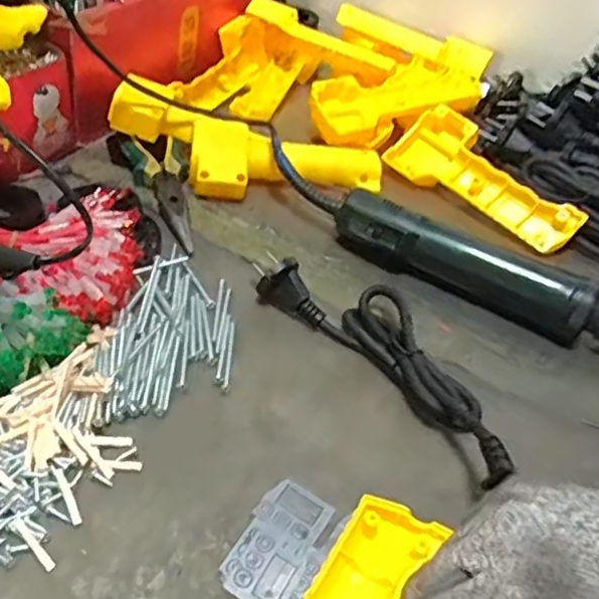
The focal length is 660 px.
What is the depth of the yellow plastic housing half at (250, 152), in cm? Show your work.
Edge pixels: (111, 100), (380, 189)
True span ≈ 24.2 cm
Span in the image = √((380 − 111)² + (189 − 100)²) = 283 px
Depth = focal length × true span ÷ span in the image = 660 × 24.2 ÷ 283 = 56.4 cm
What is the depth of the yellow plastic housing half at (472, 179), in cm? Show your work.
Edge pixels: (408, 128), (568, 242)
True span ≈ 16.3 cm
Span in the image = √((568 − 408)² + (242 − 128)²) = 196 px
Depth = focal length × true span ÷ span in the image = 660 × 16.3 ÷ 196 = 54.9 cm
